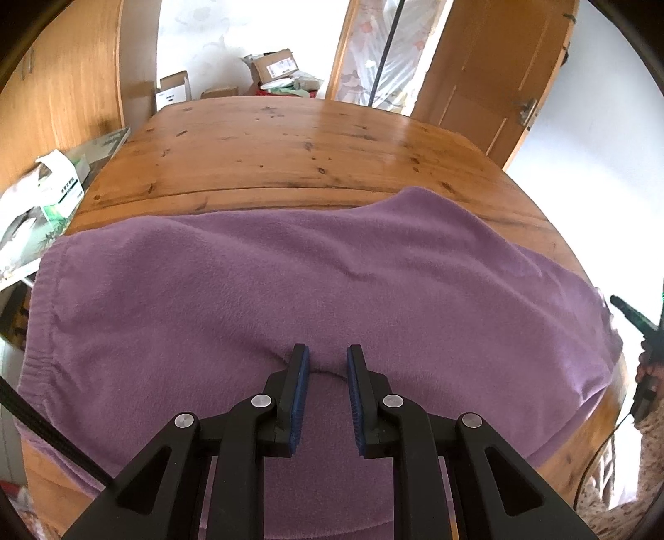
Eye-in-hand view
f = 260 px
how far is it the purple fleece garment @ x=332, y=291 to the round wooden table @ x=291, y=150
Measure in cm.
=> 20.7 cm
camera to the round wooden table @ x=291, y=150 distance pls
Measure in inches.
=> 10.6 in
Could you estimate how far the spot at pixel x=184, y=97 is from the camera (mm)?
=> 828 mm
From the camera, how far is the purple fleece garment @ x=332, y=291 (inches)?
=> 6.0 in
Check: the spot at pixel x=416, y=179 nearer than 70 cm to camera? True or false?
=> true
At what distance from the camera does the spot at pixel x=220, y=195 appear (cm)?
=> 19.9 cm
